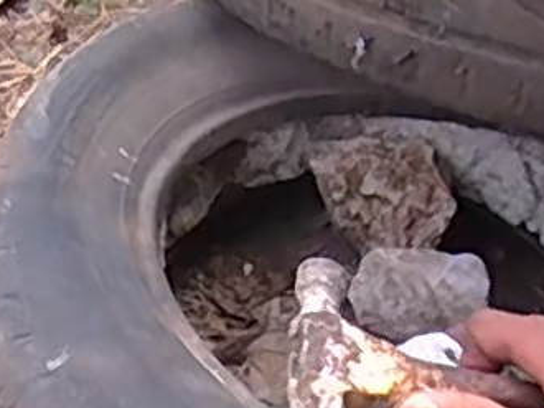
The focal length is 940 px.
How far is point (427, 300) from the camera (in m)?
0.739
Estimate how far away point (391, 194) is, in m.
0.773
